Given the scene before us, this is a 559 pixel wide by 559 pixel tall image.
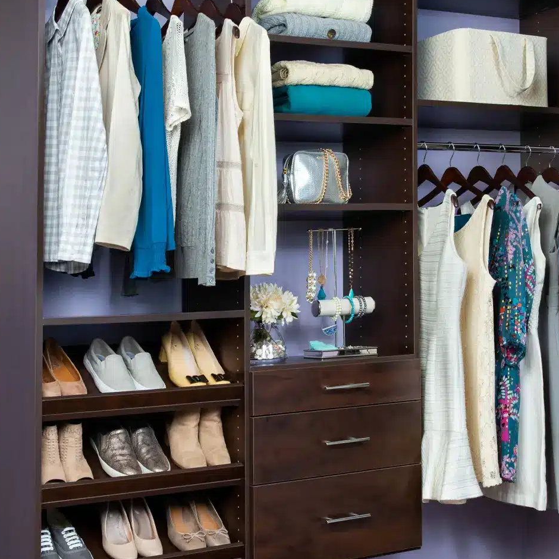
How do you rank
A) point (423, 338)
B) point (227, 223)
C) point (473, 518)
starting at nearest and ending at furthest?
1. point (227, 223)
2. point (423, 338)
3. point (473, 518)

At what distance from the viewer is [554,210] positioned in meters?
2.88

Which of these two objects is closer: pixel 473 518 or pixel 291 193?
pixel 291 193

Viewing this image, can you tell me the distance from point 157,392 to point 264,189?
2.10 feet

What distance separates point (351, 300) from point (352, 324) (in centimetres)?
31

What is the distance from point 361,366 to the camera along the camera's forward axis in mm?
2569

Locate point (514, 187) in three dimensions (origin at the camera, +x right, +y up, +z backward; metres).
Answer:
(0.90, 0.35, -3.16)

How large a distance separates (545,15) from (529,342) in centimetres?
133

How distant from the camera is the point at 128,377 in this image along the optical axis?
92.2 inches

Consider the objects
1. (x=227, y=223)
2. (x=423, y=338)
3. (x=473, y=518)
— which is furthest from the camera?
(x=473, y=518)

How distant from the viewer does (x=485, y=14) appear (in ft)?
10.9

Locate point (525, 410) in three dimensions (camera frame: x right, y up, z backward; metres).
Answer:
(0.83, -0.44, -2.80)

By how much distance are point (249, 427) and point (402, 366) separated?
548mm

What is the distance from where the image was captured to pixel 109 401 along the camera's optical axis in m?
2.24

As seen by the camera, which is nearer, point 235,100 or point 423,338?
point 235,100

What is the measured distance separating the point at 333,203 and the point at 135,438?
0.94 meters

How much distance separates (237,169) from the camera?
2.32 meters

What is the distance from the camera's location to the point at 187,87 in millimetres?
2227

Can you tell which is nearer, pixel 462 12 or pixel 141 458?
pixel 141 458

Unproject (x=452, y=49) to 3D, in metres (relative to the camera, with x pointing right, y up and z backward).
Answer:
(0.59, 0.79, -2.83)

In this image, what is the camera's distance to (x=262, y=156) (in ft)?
7.77

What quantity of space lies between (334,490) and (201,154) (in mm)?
1073

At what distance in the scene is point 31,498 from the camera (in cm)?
215
